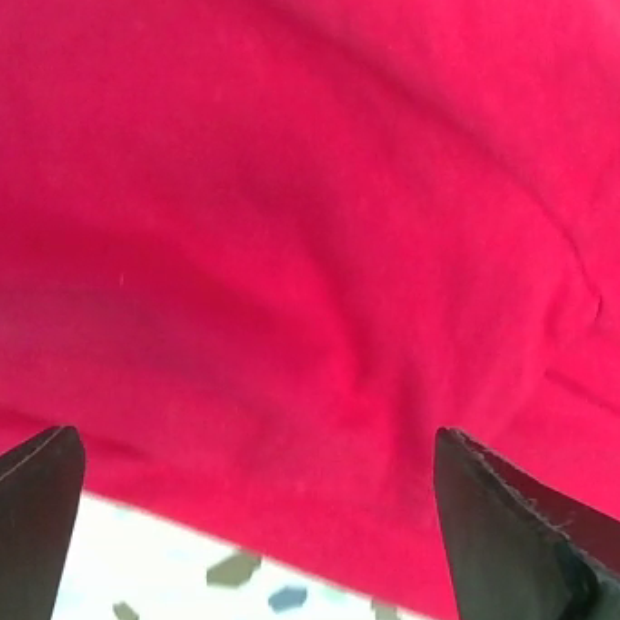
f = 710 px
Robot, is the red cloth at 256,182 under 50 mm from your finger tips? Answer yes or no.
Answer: no
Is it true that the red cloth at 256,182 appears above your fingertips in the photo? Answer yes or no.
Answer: yes
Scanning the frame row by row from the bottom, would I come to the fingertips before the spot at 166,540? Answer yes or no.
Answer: no
